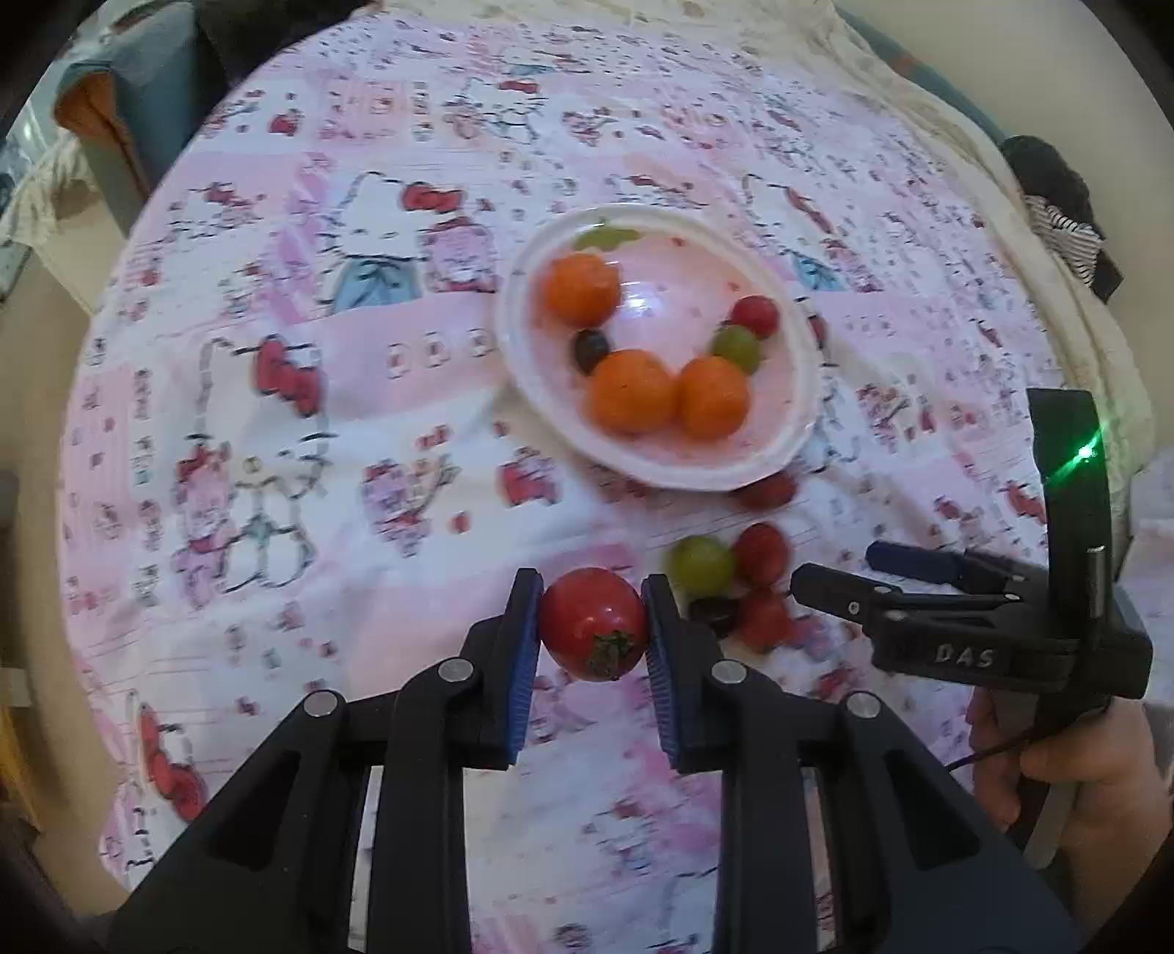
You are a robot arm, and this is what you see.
In a top-to-bottom list of what's in the photo, would the small dark grape near (588,349) be placed ahead of the cherry tomato near (760,551)? yes
Compared with the cherry tomato near (760,551), does the red tomato near (593,630) need the focus ring turned more toward infinity? no
Would the part of the printed cloth near (307,472) survive a crop that discards the right half of the image? yes
